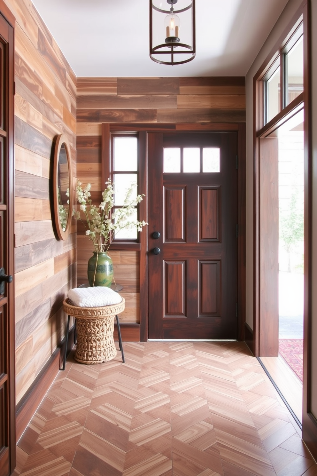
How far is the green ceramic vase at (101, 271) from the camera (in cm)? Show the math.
Edge pixels: (100, 252), (100, 286)
Real size ~ 30.5 cm
Apparent size = 286 - 252 = 34 px
Focal length ~ 350 px
Distance from the camera = focal length * real size / apparent size = 350 * 30.5 / 34 = 314.0 cm
